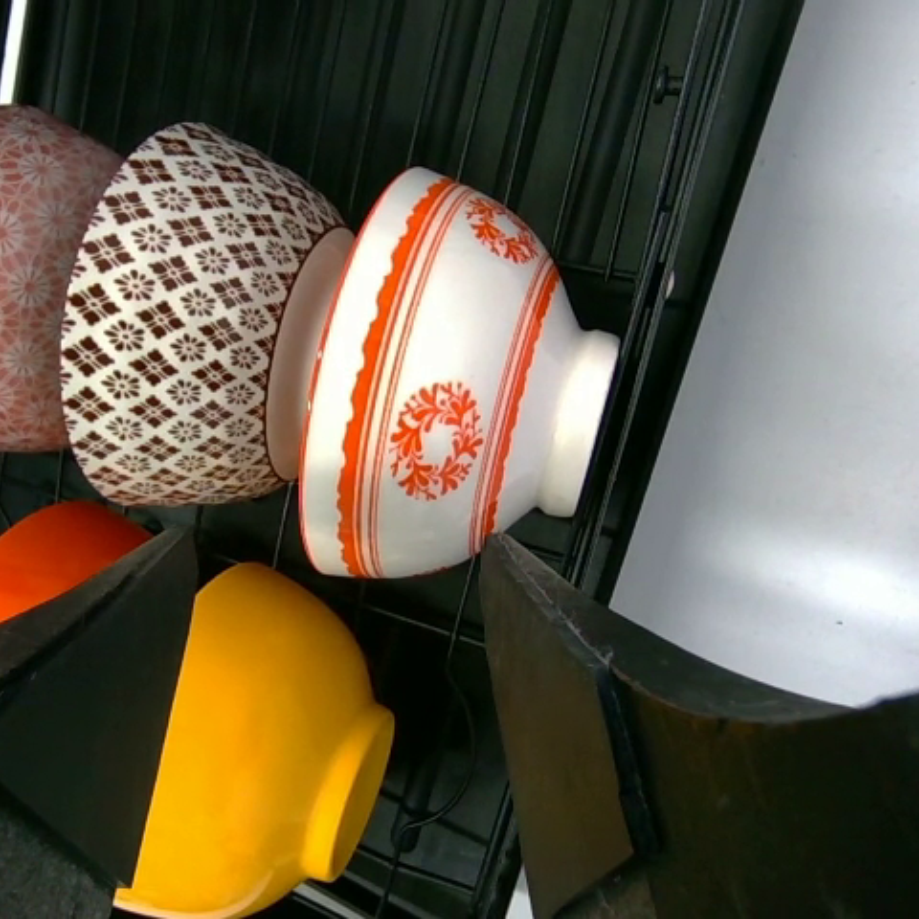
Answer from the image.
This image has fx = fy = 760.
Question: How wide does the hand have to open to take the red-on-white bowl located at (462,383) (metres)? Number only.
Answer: 0.069

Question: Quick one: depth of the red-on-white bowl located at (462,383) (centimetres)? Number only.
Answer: 16.3

